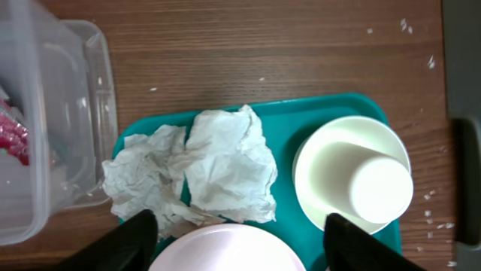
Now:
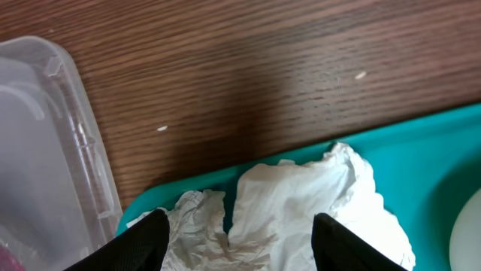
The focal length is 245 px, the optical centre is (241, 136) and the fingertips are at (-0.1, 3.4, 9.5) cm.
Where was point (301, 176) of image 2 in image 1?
[226, 117]
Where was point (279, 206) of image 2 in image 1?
[214, 131]
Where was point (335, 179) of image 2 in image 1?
[242, 122]
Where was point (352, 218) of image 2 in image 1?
[250, 147]
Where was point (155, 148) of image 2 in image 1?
[146, 100]
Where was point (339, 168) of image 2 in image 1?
[245, 117]
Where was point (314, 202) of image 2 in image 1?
[231, 131]
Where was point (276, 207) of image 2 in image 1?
[213, 131]
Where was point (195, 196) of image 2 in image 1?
[167, 128]
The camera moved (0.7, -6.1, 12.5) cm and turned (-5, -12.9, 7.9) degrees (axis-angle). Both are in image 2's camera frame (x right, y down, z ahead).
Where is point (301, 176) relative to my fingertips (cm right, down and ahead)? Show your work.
Match in image 1: (226, 117)
Lens distortion: small
Corrected for the turn = (226, 117) rotated by (5, 12.9, -7.9) degrees = (277, 93)
Disparity in y = 93 - 176 = -83 px
Pixels from centre = 93 - 136 = -43 px
Depth = (focal length · move down - pixels from centre · move ahead) / disparity = (245 · (-6.1) - (-43) · 12.5) / (-83) = (-1494.5 - (-537.5)) / (-83) = -957 / (-83) = 11.5 cm
Right of the camera = (x - centre x) · depth / focal length = (301 - 241) · 11.5 / 245 = 2.8 cm
Down from the camera = (y - centre y) · depth / focal length = (176 - 136) · 11.5 / 245 = 1.9 cm
From the fingertips = (right, down, depth) - fingertips = (2.8, 1.9, 11.5) - (-0.1, 3.4, 9.5) = (2.9, -1.5, 2.0) cm
If I closed now, would that point be between the fingertips? no
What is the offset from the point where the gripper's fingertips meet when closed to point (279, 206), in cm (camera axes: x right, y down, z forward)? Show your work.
Match in image 1: (214, 131)
Lens distortion: small
Corrected for the turn = (214, 131) rotated by (5, 12.9, -7.9) degrees = (267, 109)
Disparity in y = 109 - 206 = -97 px
Pixels from centre = 109 - 136 = -27 px
Depth = (focal length · move down - pixels from centre · move ahead) / disparity = (245 · (-6.1) - (-27) · 12.5) / (-97) = (-1494.5 - (-337.5)) / (-97) = -1157 / (-97) = 11.9 cm
Right of the camera = (x - centre x) · depth / focal length = (279 - 241) · 11.9 / 245 = 1.8 cm
Down from the camera = (y - centre y) · depth / focal length = (206 - 136) · 11.9 / 245 = 3.4 cm
From the fingertips = (right, down, depth) - fingertips = (1.8, 3.4, 11.9) - (-0.1, 3.4, 9.5) = (1.9, 0.0, 2.4) cm
If I closed now, would that point be between the fingertips? no
